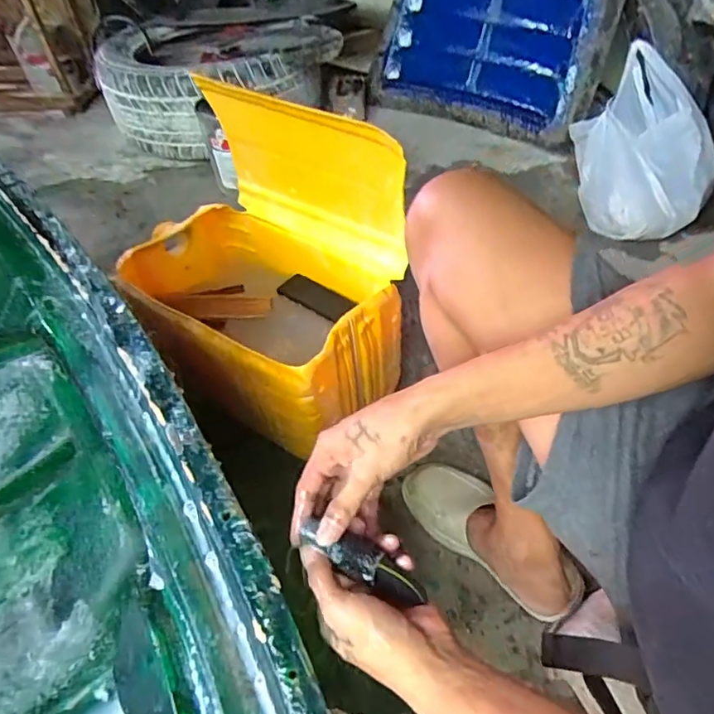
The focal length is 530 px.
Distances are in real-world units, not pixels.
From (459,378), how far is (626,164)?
1006 millimetres

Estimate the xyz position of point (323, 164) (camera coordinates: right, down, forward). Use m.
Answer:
(-0.046, -0.269, 0.747)

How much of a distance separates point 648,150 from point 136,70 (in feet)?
4.364

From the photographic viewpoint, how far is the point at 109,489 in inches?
18.58

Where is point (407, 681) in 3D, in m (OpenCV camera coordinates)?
(0.033, 0.210, 0.334)

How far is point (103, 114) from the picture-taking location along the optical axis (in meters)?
1.951

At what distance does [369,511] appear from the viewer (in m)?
0.460

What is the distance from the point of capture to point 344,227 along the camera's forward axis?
809 millimetres

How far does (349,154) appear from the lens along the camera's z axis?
0.693m

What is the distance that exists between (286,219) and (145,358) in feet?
1.463

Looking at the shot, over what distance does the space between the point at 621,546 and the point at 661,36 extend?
130.9 cm

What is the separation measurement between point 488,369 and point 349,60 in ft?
5.828

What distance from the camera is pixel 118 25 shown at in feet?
6.645

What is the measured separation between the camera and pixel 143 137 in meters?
1.583

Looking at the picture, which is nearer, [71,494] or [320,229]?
[71,494]

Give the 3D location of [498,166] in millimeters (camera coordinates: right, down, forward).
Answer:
(381, -512, 1418)

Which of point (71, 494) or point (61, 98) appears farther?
point (61, 98)

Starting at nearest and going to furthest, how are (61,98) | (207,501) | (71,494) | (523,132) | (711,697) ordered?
(711,697) → (207,501) → (71,494) → (523,132) → (61,98)

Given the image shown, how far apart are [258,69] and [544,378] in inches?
54.49

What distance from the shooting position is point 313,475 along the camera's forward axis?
0.434 meters

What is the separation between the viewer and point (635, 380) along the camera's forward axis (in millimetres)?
374

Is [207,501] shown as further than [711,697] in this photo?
Yes

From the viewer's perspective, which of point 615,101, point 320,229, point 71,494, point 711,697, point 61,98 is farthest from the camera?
point 61,98
